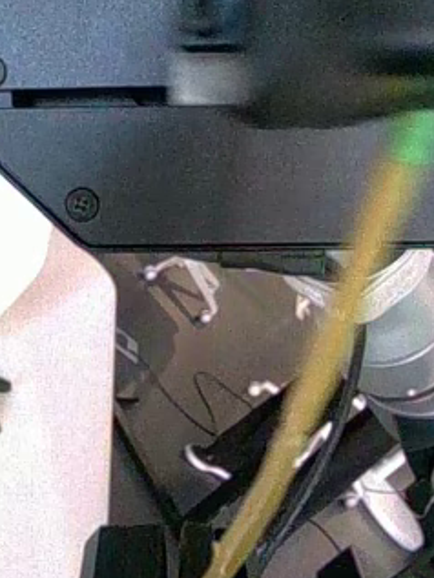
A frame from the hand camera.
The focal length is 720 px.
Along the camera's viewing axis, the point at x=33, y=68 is ninety millimetres out.
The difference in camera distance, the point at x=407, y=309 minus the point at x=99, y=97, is two hundred sixty-six millimetres.
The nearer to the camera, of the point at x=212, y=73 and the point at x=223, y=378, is the point at x=212, y=73.
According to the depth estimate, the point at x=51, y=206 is ninety-four millimetres from the camera.
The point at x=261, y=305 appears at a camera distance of four thousand seven hundred thirty-one millimetres.
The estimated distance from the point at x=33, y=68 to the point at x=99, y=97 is nine millimetres.
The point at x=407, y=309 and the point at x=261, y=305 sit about four thousand three hundred seventy-nine millimetres from each other.
